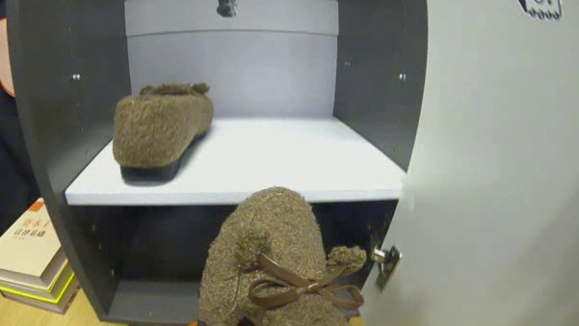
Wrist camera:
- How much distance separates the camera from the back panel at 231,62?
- 48.8 centimeters
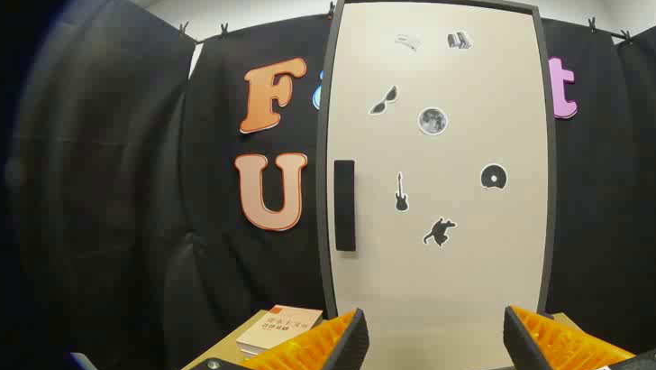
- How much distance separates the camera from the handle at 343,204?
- 43.2 centimeters
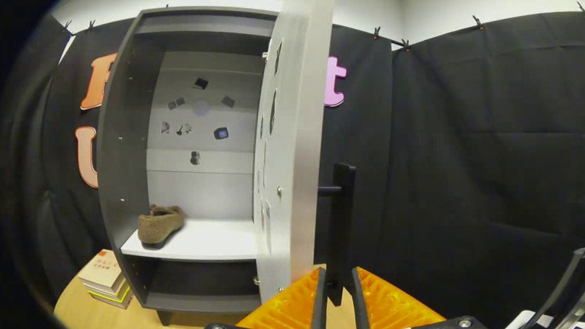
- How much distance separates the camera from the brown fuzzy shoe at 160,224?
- 47.7 centimeters
